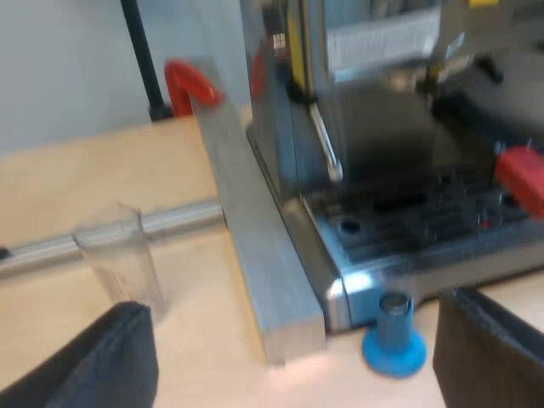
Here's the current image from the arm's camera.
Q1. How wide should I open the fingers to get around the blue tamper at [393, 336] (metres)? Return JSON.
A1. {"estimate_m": 0.046}

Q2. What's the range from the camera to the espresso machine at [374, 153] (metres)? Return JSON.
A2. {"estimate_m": 0.489}

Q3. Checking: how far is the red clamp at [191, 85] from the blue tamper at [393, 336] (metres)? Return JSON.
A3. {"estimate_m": 0.466}

